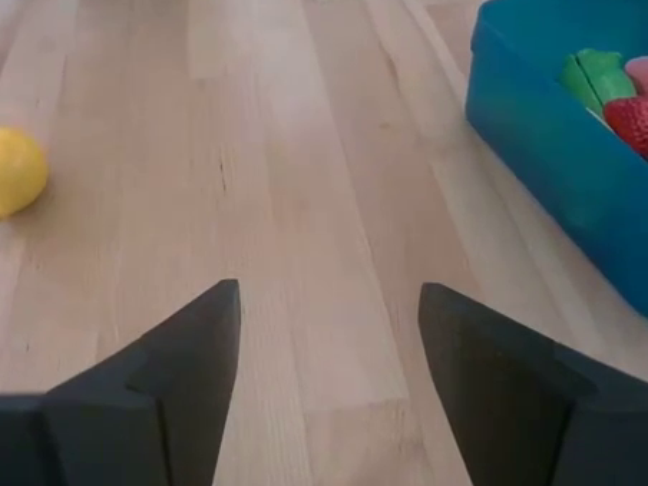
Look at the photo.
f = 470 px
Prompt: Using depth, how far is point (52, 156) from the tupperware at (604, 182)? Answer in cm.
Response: About 30.8 centimetres.

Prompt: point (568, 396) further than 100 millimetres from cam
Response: no

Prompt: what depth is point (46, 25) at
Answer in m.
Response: Estimated at 0.366 metres.

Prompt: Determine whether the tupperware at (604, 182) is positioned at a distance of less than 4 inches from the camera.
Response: no

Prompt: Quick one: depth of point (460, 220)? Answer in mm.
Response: 262 millimetres, roughly.

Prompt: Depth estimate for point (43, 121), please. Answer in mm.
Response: About 302 millimetres from the camera.

